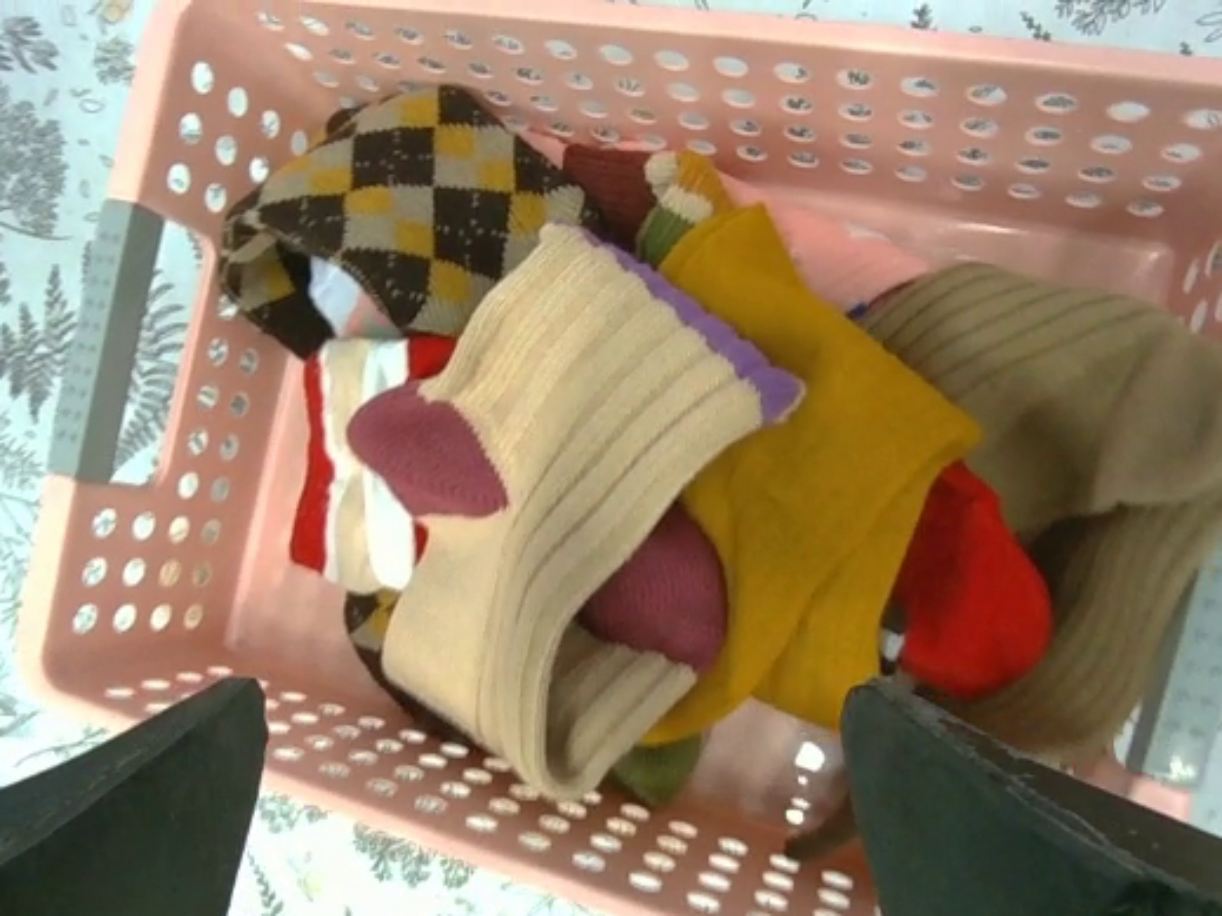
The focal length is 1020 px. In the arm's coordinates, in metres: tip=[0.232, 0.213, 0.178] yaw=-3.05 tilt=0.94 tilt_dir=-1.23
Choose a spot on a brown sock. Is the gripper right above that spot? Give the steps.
Brown sock: pixel (1081, 448)
Spot straight below the gripper: (709, 658)
Offset right in the picture ≈ 0.088 m
Offset up in the picture ≈ 0.049 m
Picture right, in the arm's axes = (cos(yaw), sin(yaw)) = (cos(-3.05), sin(-3.05)) = (-0.996, -0.091)
Picture up, in the arm's axes = (-sin(yaw), cos(yaw)) = (0.091, -0.996)
Move = offset right * picture right + offset up * picture up = 0.088 * (-0.996, -0.091) + 0.049 * (0.091, -0.996) = (-0.083, -0.057) m
Goal = tip + move = (0.232, 0.213) + (-0.083, -0.057) = (0.149, 0.156) m
Distance to move = sqrt((-0.083)^2 + (-0.057)^2) = 0.101 m
Lined up (within 0.02 m)? 0.101 >= 0.02, so no
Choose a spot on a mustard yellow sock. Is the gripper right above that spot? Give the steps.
Mustard yellow sock: pixel (834, 472)
Spot straight below the gripper: (709, 658)
Offset right in the picture ≈ 0.034 m
Offset up in the picture ≈ 0.044 m
Picture right, in the arm's axes = (cos(yaw), sin(yaw)) = (cos(-3.05), sin(-3.05)) = (-0.996, -0.091)
Picture up, in the arm's axes = (-sin(yaw), cos(yaw)) = (0.091, -0.996)
Move = offset right * picture right + offset up * picture up = 0.034 * (-0.996, -0.091) + 0.044 * (0.091, -0.996) = (-0.030, -0.047) m
Goal = tip + move = (0.232, 0.213) + (-0.030, -0.047) = (0.202, 0.166) m
Distance to move = sqrt((-0.030)^2 + (-0.047)^2) = 0.056 m
Lined up (within 0.02 m)? 0.056 >= 0.02, so no
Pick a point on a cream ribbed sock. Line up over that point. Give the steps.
Cream ribbed sock: pixel (585, 422)
Spot straight below the gripper: (709, 658)
Offset right in the picture ≈ -0.022 m
Offset up in the picture ≈ 0.057 m
Picture right, in the arm's axes = (cos(yaw), sin(yaw)) = (cos(-3.05), sin(-3.05)) = (-0.996, -0.091)
Picture up, in the arm's axes = (-sin(yaw), cos(yaw)) = (0.091, -0.996)
Move = offset right * picture right + offset up * picture up = -0.022 * (-0.996, -0.091) + 0.057 * (0.091, -0.996) = (0.027, -0.055) m
Goal = tip + move = (0.232, 0.213) + (0.027, -0.055) = (0.259, 0.158) m
Distance to move = sqrt(0.027^2 + (-0.055)^2) = 0.061 m
Lined up before moving (within 0.02 m)? 0.061 >= 0.02, so no
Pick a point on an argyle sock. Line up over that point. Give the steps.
Argyle sock: pixel (413, 201)
Spot straight below the gripper: (709, 658)
Offset right in the picture ≈ -0.075 m
Offset up in the picture ≈ 0.123 m
Picture right, in the arm's axes = (cos(yaw), sin(yaw)) = (cos(-3.05), sin(-3.05)) = (-0.996, -0.091)
Picture up, in the arm's axes = (-sin(yaw), cos(yaw)) = (0.091, -0.996)
Move = offset right * picture right + offset up * picture up = -0.075 * (-0.996, -0.091) + 0.123 * (0.091, -0.996) = (0.086, -0.116) m
Goal = tip + move = (0.232, 0.213) + (0.086, -0.116) = (0.318, 0.097) m
Distance to move = sqrt(0.086^2 + (-0.116)^2) = 0.144 m
Lined up before moving (within 0.02 m)? 0.144 >= 0.02, so no
